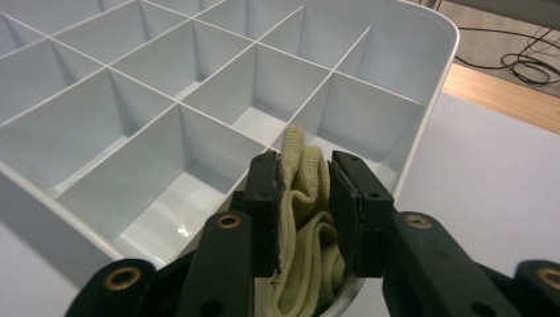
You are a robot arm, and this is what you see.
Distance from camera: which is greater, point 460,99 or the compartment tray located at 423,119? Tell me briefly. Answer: Point 460,99.
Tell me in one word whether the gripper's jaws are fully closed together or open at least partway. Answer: Open
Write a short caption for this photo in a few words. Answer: Gripper holding cloth over a divided tray
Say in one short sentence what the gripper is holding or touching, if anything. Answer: The gripper is holding a folded piece of yellow-green fabric.
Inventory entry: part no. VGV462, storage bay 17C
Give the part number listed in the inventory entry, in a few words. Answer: VGV462
